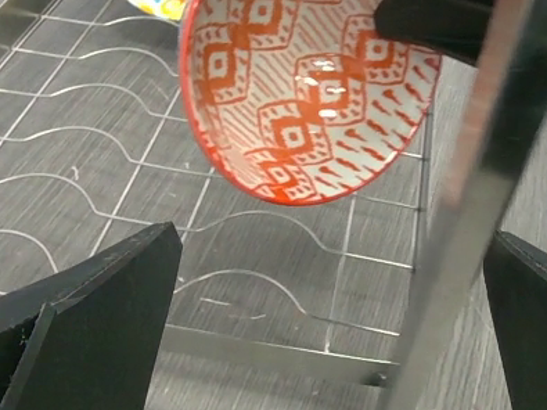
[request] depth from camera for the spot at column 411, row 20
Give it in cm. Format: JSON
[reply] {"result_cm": 21.7}
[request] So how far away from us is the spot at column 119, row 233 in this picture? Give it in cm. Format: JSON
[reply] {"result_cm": 34.6}
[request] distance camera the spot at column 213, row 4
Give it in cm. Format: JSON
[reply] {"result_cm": 21.2}
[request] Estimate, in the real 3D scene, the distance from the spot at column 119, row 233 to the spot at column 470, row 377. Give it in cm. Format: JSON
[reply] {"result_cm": 22.1}
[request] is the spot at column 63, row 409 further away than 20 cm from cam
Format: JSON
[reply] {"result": false}
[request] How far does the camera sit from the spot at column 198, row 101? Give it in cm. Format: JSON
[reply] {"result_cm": 20.5}
